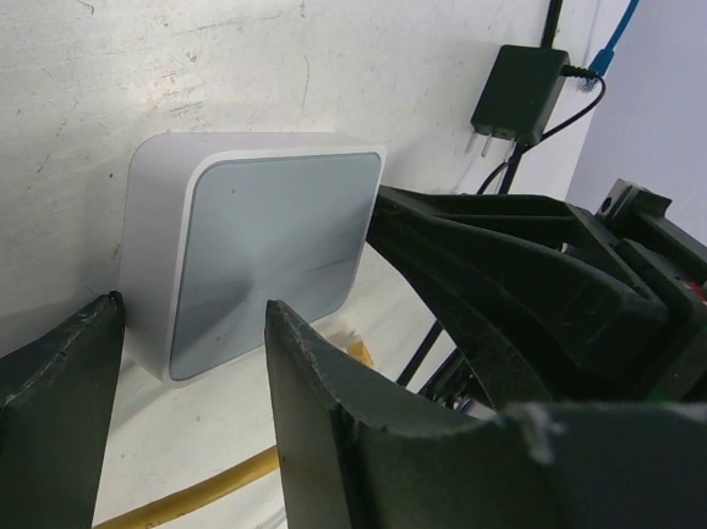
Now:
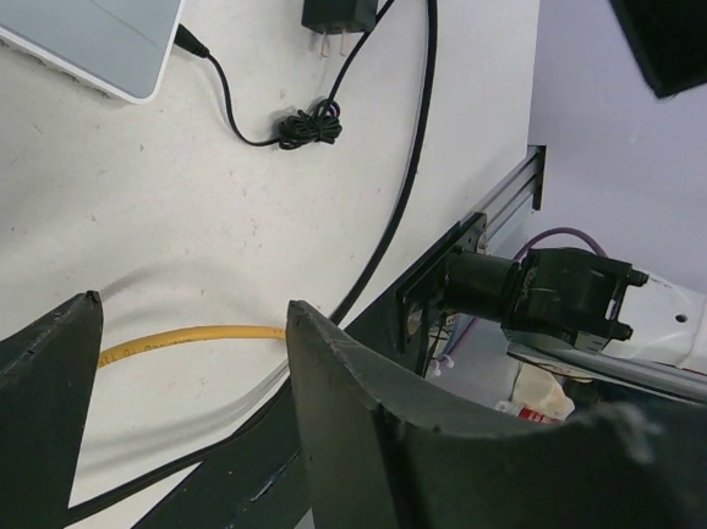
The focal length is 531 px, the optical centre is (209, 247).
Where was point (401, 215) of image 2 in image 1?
hidden
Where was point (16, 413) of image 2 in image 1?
on the gripper
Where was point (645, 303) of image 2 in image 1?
hidden
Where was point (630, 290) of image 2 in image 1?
hidden
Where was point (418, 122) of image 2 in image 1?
hidden
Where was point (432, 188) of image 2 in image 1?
hidden
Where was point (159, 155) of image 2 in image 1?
hidden
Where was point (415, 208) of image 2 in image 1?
hidden
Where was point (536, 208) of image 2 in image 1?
hidden
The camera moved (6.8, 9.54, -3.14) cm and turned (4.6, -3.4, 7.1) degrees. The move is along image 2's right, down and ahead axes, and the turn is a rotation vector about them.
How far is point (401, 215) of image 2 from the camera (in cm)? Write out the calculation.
Same point in image 1: hidden, so can't triangulate
Estimated depth: about 45.1 cm
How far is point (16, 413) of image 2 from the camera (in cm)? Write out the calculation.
Same point in image 1: it moves with the camera, so can't triangulate
Estimated depth: about 8.8 cm
